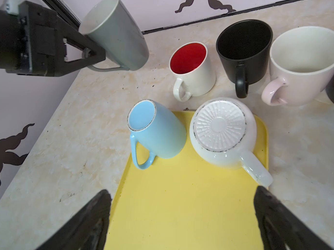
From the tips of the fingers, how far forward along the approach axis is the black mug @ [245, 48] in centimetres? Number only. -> 26.8
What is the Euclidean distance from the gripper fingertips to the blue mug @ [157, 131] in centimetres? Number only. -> 17.5
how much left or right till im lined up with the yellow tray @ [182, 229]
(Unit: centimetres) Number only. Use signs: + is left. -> -0.3
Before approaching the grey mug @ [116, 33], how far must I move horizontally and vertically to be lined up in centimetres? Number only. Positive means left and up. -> +9.4, +6.5
